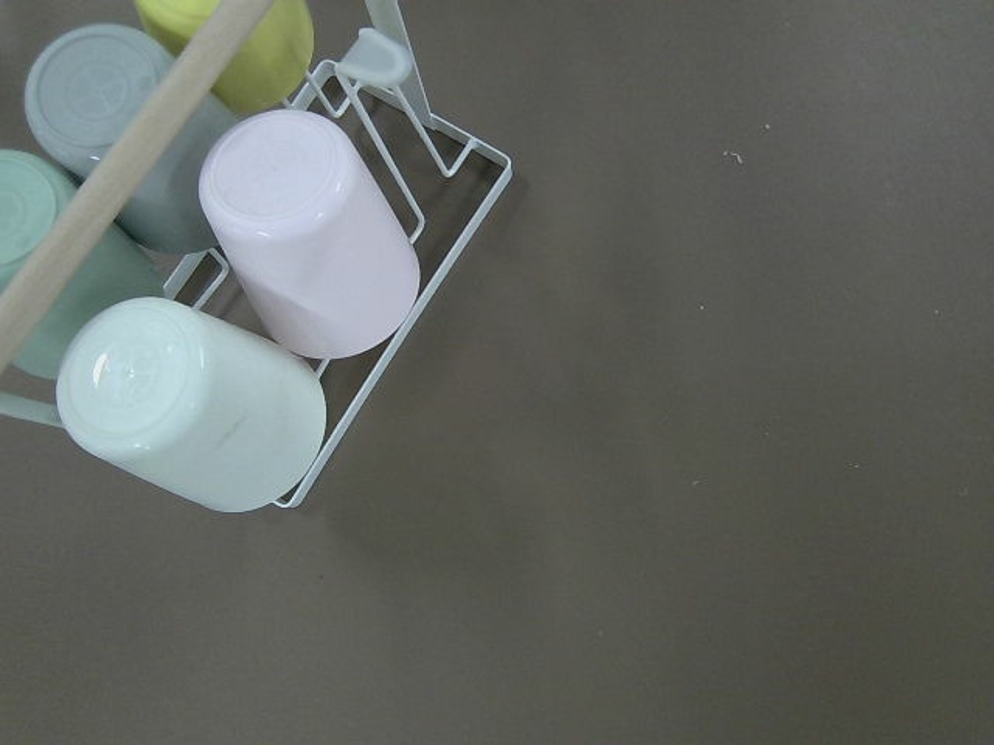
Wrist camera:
Length of the cup at (316, 244)?
Options: 101mm | 38mm | 62mm
101mm
How wide is the cup at (316, 244) where the fingers would close on it?
Options: 61mm | 105mm
61mm
Tell me how far into the scene the cup at (316, 244) sits, measured from the camera.
Options: 257mm | 537mm
257mm
